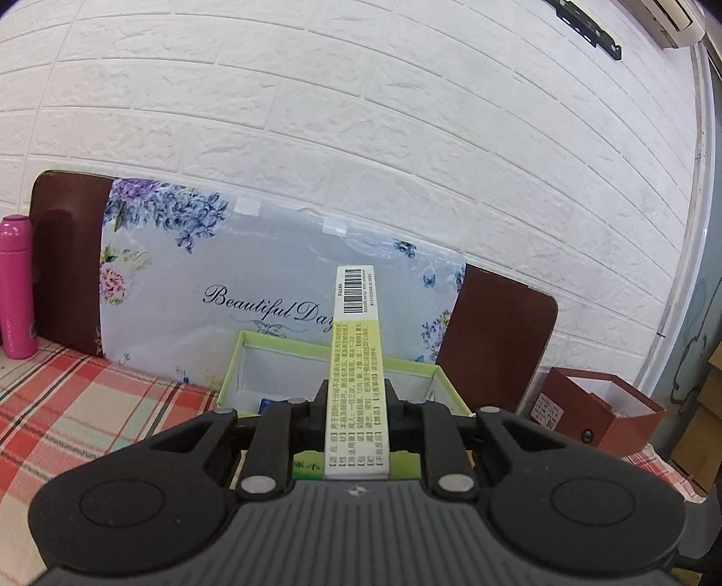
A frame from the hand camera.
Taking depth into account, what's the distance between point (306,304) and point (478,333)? about 25.3 cm
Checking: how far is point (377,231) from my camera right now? about 41.9 cm
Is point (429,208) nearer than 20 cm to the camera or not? nope
